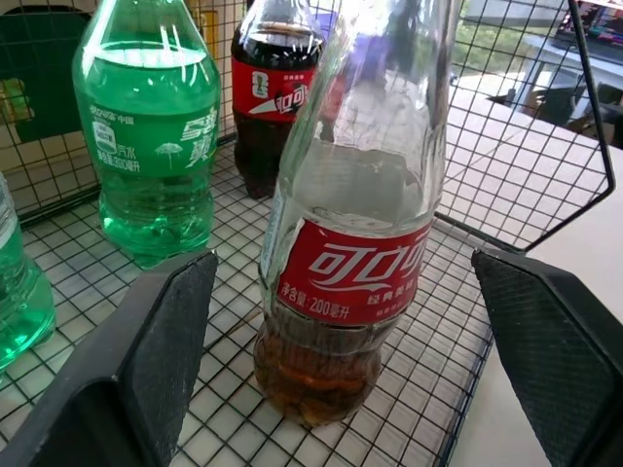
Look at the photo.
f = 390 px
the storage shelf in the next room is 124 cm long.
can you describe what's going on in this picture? a gripper with two dark fingers is reaching around a clear bottle with a red label that's mostly empty, with some brown liquid at the bottom. it stands on a wire mesh surface, with green bottles to the left and a fuller dark soda bottle behind it. part of a white surface shows on the right, beyond the mesh.
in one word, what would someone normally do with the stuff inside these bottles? drink
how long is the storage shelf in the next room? 124 cm
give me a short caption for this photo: a gripper closes in on a red-labelled soda bottle in a wire basket.
How far is pixel (x=515, y=263) from me, looking through this camera? 86 millimetres.
